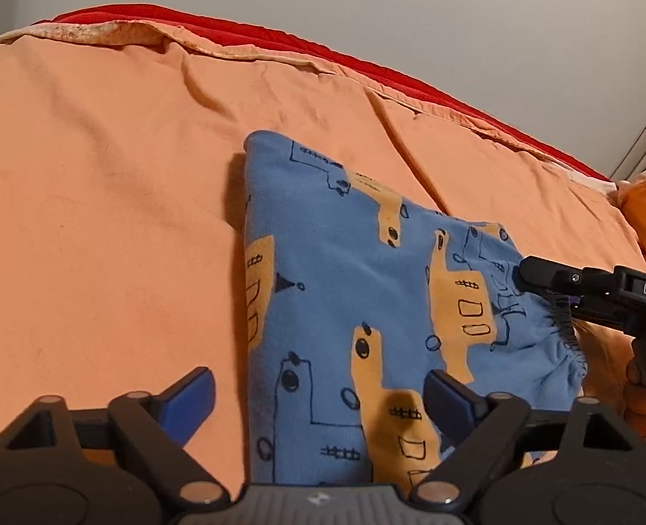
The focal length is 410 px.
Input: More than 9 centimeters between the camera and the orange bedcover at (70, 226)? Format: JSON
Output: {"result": true}
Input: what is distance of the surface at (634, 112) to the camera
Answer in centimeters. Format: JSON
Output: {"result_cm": 169.1}
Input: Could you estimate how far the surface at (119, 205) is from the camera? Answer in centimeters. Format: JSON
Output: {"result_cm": 20.0}
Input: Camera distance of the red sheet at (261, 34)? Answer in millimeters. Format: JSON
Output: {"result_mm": 533}
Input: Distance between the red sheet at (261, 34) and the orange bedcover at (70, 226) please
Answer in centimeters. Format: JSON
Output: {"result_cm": 48.1}
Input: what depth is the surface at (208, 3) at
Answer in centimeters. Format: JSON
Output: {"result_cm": 113.2}
